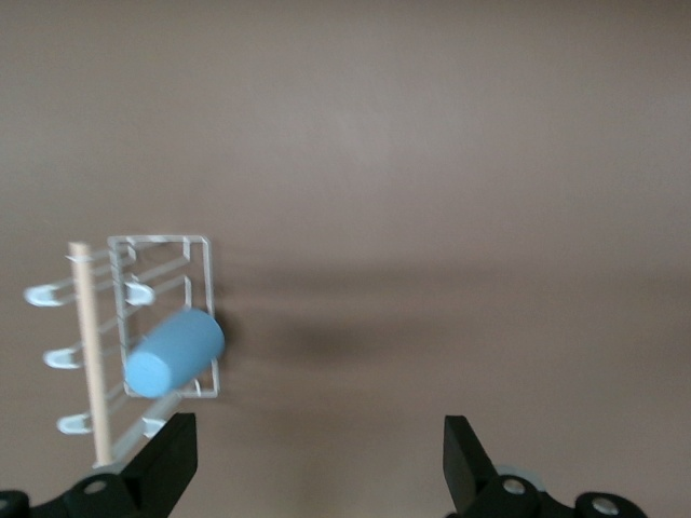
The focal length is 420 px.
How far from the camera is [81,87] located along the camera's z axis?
1.726 feet

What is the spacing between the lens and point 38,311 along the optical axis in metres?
0.587

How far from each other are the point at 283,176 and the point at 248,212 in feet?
0.215

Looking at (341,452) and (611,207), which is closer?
(611,207)

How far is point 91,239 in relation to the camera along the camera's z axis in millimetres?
564

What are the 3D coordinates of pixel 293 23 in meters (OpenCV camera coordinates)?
(-0.067, -0.291, 0.502)

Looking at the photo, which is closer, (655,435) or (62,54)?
(62,54)

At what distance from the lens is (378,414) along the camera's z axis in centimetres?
59.5

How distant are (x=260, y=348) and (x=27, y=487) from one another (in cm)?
43.9

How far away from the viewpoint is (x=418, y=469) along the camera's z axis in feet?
1.999

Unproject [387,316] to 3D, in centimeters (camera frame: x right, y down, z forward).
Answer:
(5.2, 7.2, 56.7)

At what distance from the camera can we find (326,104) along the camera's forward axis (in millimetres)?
518

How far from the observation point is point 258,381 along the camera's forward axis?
1.948 feet

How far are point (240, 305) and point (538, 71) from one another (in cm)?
48.2

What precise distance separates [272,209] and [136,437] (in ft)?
1.019

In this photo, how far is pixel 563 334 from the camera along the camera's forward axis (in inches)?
22.14

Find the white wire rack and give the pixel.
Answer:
[204, 283]

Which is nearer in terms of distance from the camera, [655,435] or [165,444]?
[165,444]
